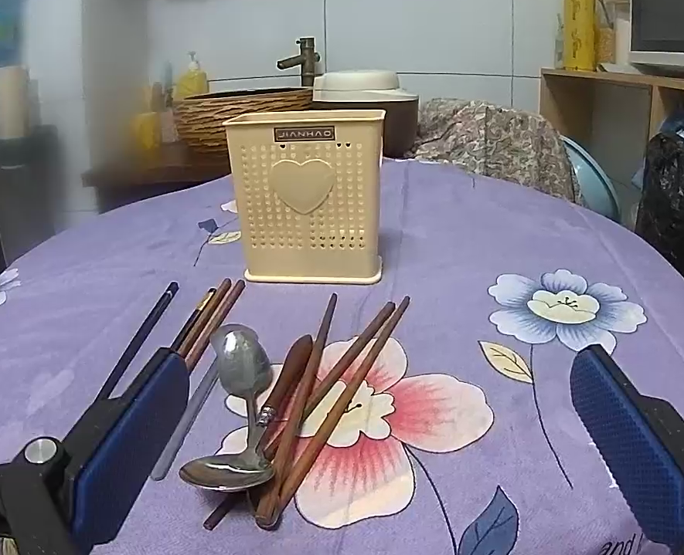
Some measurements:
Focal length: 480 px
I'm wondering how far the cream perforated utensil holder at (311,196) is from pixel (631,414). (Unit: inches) ~14.0 in
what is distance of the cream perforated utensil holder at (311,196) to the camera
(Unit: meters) ~0.410 m
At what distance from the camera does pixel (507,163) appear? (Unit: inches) ~38.4 in
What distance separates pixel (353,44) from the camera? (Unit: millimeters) ~1304 mm
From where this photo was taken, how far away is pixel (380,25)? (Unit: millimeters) ~1277 mm
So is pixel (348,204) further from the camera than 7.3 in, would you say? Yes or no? yes
